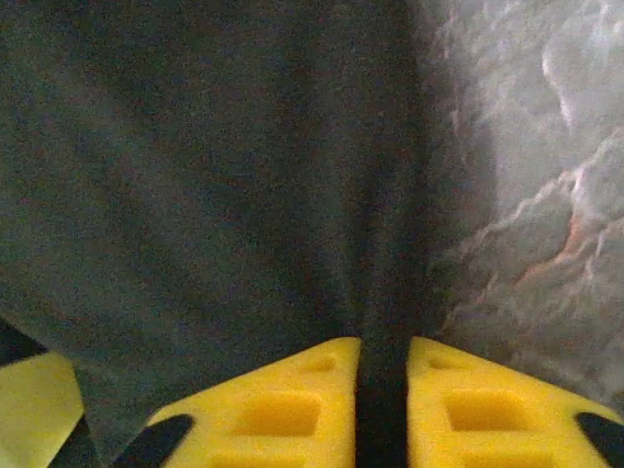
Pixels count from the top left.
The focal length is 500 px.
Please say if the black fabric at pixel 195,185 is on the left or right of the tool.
The black fabric at pixel 195,185? left.
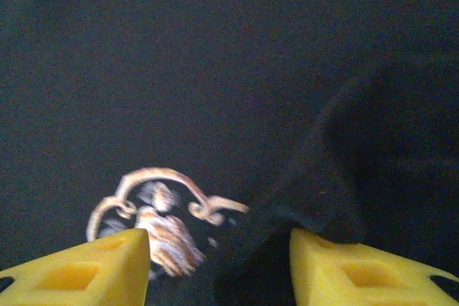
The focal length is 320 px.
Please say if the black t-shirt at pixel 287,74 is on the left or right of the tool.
The black t-shirt at pixel 287,74? right.
